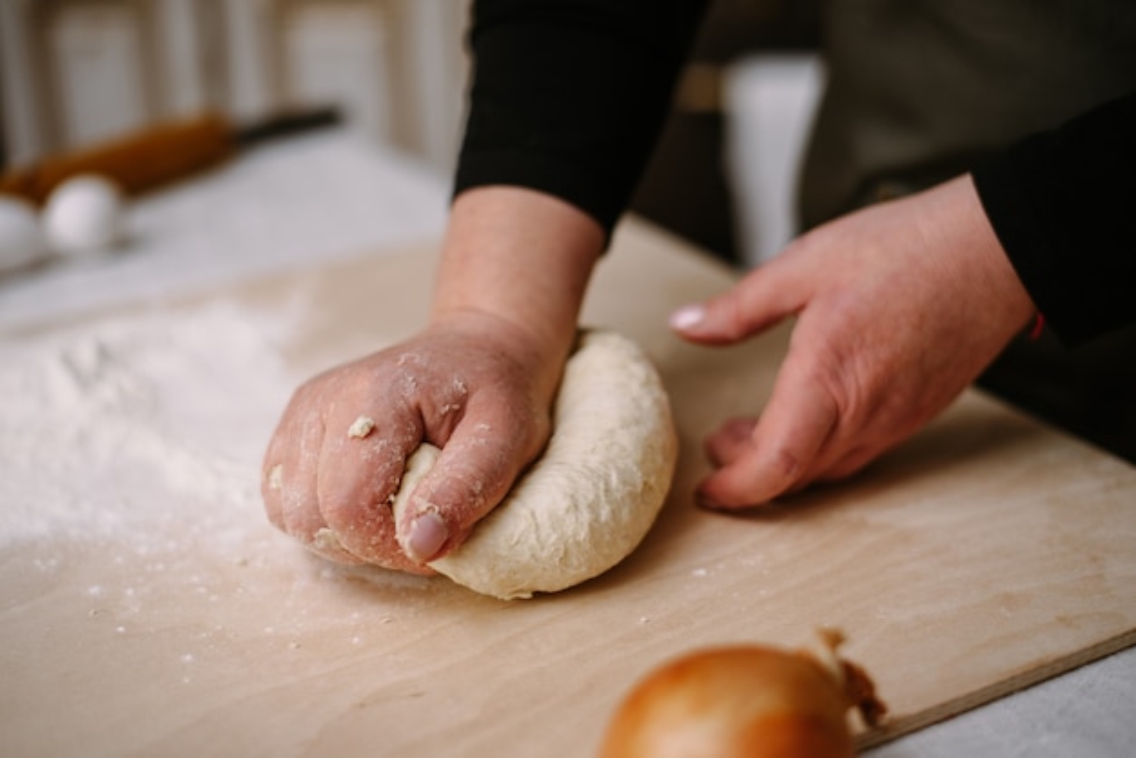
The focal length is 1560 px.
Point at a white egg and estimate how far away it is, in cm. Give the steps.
Position in the image: (84, 216)
Edges: (51, 245), (117, 185)
Span in the image = √((117 - 51)² + (245 - 185)²) = 89 px
Actual span ≈ 5.0 cm
Depth = focal length · actual span / span in the image = 1560 · 5.0 / 89 = 87.6 cm
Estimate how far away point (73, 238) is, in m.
0.872
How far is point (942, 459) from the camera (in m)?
0.584
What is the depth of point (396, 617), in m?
0.496
